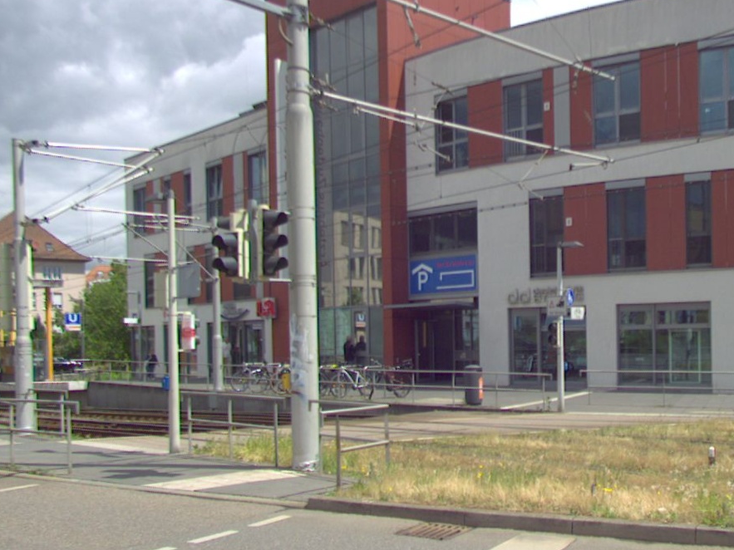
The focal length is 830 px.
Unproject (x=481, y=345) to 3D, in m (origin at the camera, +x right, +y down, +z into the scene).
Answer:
(4.13, 2.42, 29.18)

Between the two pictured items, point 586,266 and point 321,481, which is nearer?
point 321,481

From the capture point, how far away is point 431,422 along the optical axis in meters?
18.7

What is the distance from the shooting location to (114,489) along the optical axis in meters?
9.75

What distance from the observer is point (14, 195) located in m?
18.3

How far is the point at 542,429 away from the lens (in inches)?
634

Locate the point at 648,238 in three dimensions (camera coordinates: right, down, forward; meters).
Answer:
(8.92, -1.16, 25.50)

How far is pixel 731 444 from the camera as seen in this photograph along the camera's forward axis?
11.8 m

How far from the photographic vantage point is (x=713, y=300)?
2429cm

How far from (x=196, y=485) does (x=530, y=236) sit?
20218 mm

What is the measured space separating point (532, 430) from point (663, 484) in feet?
24.1

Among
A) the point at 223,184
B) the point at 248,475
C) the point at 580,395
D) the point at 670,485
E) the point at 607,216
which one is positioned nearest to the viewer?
the point at 670,485

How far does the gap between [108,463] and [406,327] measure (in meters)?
20.0

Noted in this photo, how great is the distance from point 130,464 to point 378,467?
3.82 meters

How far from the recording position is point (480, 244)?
29431 millimetres

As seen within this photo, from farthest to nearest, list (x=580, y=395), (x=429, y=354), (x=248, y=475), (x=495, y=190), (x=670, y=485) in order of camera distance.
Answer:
(x=429, y=354), (x=495, y=190), (x=580, y=395), (x=248, y=475), (x=670, y=485)

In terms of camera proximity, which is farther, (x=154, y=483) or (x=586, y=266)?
(x=586, y=266)

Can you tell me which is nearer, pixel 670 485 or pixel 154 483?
pixel 670 485

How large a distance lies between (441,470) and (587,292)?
58.3 ft

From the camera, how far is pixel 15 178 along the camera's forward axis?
18.3 metres

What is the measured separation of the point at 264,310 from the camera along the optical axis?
1437 inches

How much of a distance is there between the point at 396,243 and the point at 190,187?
16707 millimetres

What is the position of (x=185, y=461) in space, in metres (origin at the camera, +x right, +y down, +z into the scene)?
(-2.61, 2.67, 12.40)
